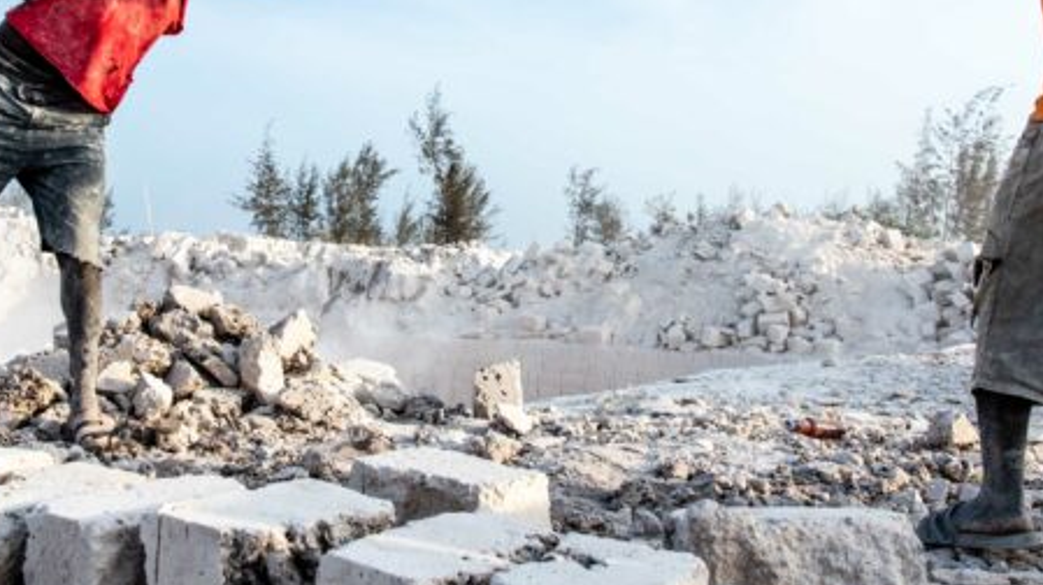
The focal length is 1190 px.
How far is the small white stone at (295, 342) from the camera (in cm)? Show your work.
Endpoints: (283, 317), (307, 365)
Real span ~ 26.3 cm
Span in pixels = sqrt((307 - 283)**2 + (365 - 317)**2) = 54 px
Distance = focal length * real span / span in pixels = 1190 * 26.3 / 54 = 579.6 cm
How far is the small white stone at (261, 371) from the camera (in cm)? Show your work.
Endpoints: (255, 331), (266, 403)
Real span ~ 32.3 cm
Span in pixels = sqrt((266 - 255)**2 + (403 - 331)**2) = 73 px
Distance = focal length * real span / span in pixels = 1190 * 32.3 / 73 = 526.5 cm
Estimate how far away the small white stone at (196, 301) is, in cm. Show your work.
Endpoints: (164, 292), (220, 304)
Real span ~ 28.5 cm
Span in pixels = sqrt((220 - 164)**2 + (304 - 292)**2) = 57 px
Distance = focal length * real span / span in pixels = 1190 * 28.5 / 57 = 595.0 cm
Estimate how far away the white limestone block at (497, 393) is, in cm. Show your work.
Endpoints: (493, 363), (493, 418)
Real span ~ 27.1 cm
Span in pixels = 418 - 363 = 55 px
Distance = focal length * real span / span in pixels = 1190 * 27.1 / 55 = 586.3 cm
